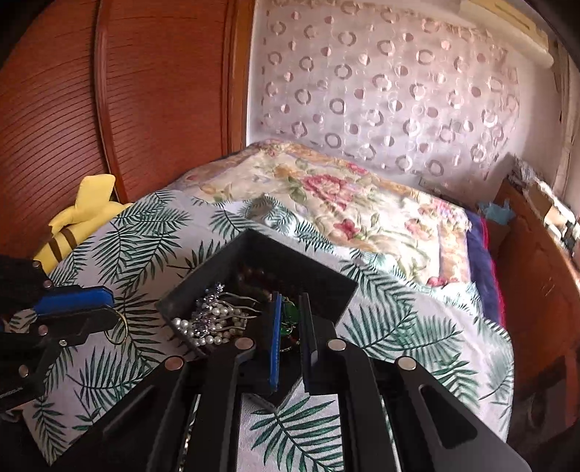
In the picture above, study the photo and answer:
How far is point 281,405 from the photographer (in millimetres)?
115

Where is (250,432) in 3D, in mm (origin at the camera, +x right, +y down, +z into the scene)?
(-33, 162, 133)

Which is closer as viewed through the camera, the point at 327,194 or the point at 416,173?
the point at 327,194

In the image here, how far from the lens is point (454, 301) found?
560mm

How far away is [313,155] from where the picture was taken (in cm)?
129.6

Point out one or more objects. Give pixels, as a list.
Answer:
- yellow plush toy (81, 217)
- wooden wardrobe (107, 99)

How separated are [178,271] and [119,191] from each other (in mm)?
766

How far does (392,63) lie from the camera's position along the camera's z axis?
125.4 cm

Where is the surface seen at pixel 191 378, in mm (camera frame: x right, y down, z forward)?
(-35, 50, 63)

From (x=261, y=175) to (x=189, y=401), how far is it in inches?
41.46

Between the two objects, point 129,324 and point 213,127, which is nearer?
point 129,324

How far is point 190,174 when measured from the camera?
36.39 inches

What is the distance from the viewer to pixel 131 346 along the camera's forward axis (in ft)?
0.568

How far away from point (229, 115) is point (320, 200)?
77.0cm

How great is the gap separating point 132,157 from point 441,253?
131.6cm

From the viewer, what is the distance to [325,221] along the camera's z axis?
833 millimetres

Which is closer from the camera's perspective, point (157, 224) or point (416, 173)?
point (157, 224)

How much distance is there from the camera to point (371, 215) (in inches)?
35.79
